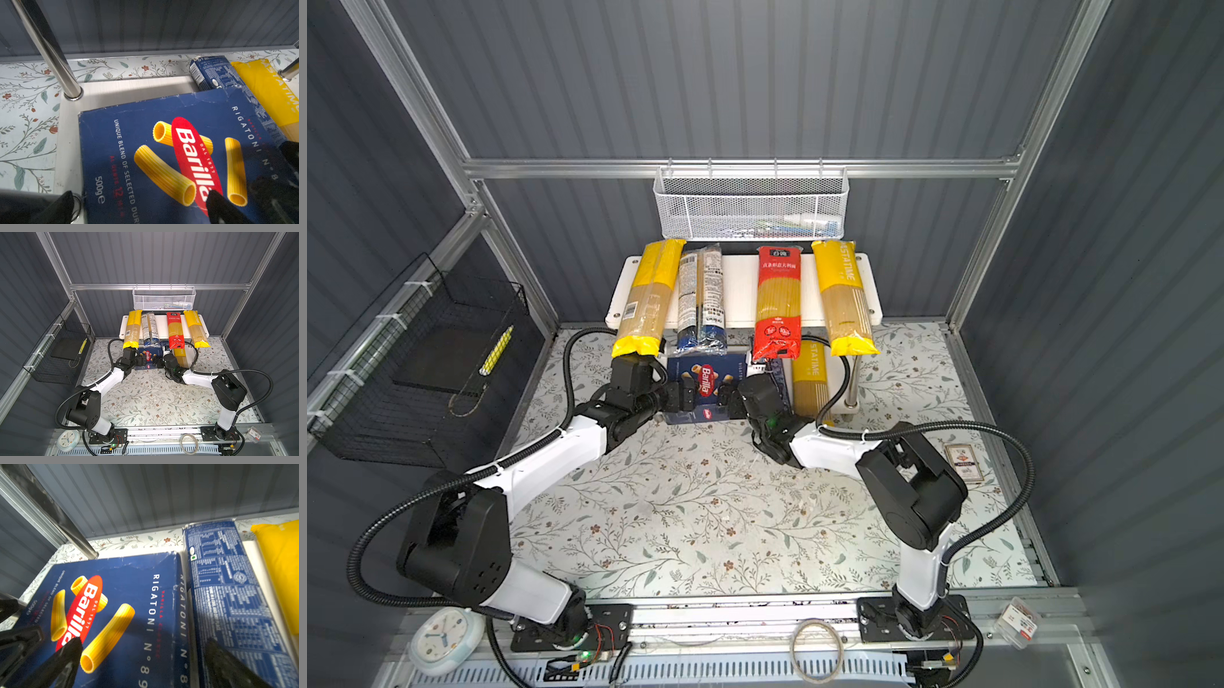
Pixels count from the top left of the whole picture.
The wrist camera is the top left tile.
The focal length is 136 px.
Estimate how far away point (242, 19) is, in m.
0.394
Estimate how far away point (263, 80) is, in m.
0.259
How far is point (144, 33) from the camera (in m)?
0.372
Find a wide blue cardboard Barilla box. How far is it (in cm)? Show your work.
Location: (156, 157)
Endpoints: (83, 175), (283, 158)
Apparent span = sqrt((283 - 83)**2 + (175 - 158)**2) = 201 px
True span ~ 18.4 cm
Distance = focal length * true span / apparent span = 136 * 18.4 / 201 = 12.4 cm
